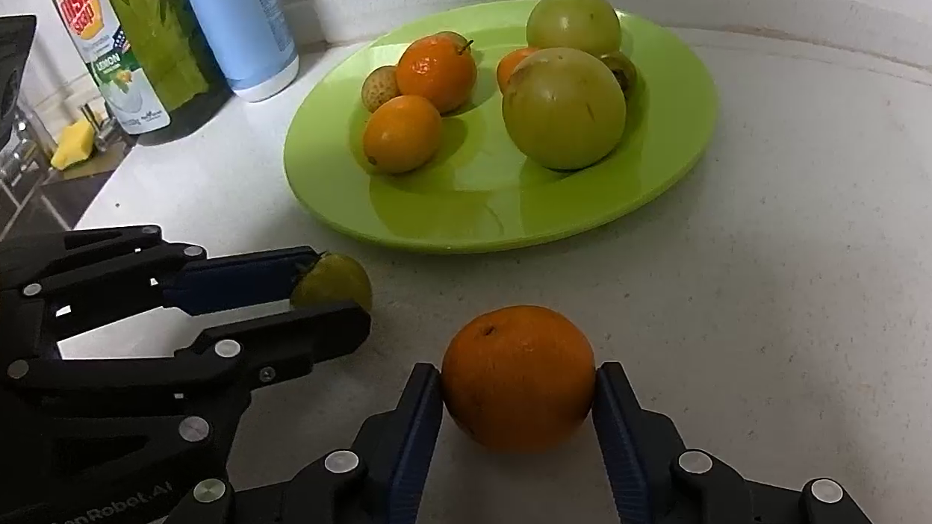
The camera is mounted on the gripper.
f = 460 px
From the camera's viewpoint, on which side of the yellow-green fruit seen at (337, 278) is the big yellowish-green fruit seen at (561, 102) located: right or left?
Right.
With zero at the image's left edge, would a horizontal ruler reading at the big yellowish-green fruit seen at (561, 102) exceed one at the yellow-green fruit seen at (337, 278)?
Yes.
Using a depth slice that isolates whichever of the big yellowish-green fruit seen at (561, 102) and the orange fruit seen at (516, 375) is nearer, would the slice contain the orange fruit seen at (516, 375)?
Yes.
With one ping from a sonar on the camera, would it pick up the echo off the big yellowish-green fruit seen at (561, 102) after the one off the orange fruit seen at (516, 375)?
Yes.
